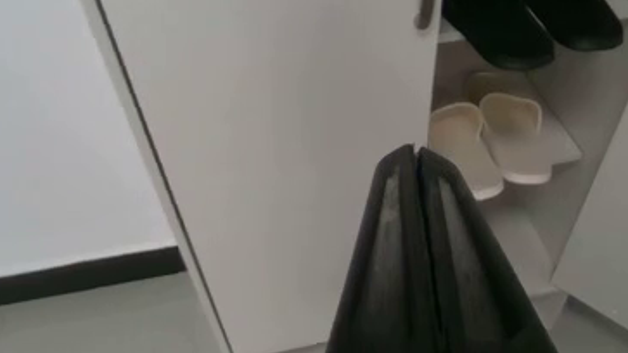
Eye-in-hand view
**Question:** What's the length of the vector from point [85, 199] to the white slippers at [500, 146]? A rough figure will do. Say it as you would aloud.
**Answer:** Six hundred thirteen millimetres.

**Question:** Depth of point [85, 199] from the viewer? A rough figure will do. Say it as you would aloud.
**Answer:** Eight hundred ninety-six millimetres.

**Question:** Which has the lower depth value, point [461, 89] or point [308, 286]?
**Answer:** Point [308, 286].

**Question:** I'd like to know which is nearer the camera: the white slippers at [500, 146] or point [481, 40].
**Answer:** Point [481, 40].

**Question:** point [530, 120] or point [108, 255] nearer to camera
**Answer:** Point [530, 120].

**Question:** Give me the range from the camera to point [68, 57]. A rough figure will do. Say it as you would aloud.
**Answer:** Seven hundred thirty-one millimetres.

